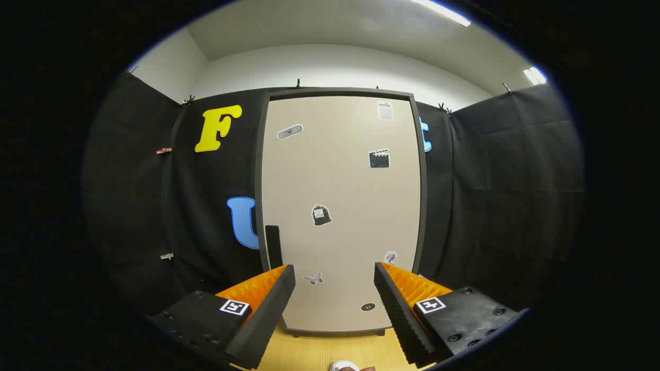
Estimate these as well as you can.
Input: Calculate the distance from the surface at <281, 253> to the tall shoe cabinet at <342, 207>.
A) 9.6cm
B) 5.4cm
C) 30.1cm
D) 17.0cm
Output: D
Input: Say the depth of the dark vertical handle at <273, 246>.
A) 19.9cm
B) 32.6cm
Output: B
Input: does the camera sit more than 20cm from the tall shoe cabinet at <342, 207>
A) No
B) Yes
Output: B
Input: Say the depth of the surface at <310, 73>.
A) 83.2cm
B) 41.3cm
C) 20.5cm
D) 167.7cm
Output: A
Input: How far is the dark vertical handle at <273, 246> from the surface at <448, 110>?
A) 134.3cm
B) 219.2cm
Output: A
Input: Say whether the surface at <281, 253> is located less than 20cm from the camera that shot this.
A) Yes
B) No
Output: B
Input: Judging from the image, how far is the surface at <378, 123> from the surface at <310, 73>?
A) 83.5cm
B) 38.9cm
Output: A
